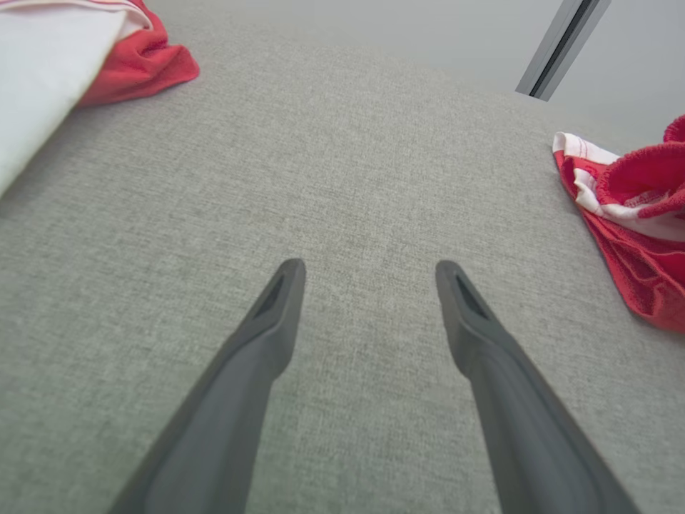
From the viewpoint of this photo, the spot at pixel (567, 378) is 12.8 cm away.
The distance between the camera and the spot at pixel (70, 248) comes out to 13.6 cm.
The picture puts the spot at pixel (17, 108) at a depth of 14.4 cm.
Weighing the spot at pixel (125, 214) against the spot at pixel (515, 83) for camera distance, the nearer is the spot at pixel (125, 214).
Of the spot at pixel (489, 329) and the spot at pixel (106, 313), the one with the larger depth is the spot at pixel (106, 313).
